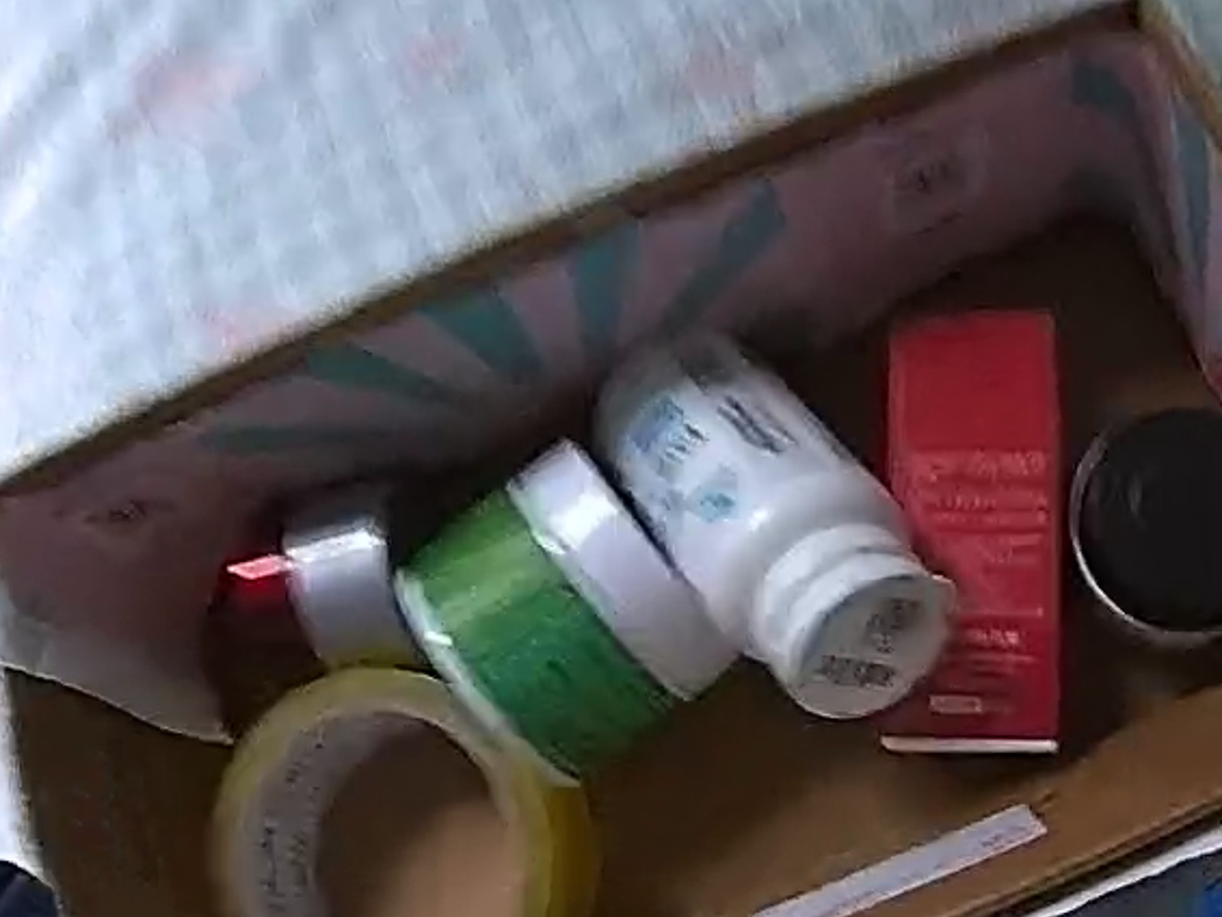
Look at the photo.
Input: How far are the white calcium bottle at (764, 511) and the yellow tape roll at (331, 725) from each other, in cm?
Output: about 13.1 cm
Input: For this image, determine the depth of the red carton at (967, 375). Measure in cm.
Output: about 30.9 cm
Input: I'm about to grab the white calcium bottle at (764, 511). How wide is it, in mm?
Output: about 45 mm
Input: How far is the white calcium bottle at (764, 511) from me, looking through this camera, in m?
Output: about 0.280 m
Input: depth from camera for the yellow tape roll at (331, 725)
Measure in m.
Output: about 0.334 m
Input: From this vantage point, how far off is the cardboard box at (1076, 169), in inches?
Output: about 12.8 in
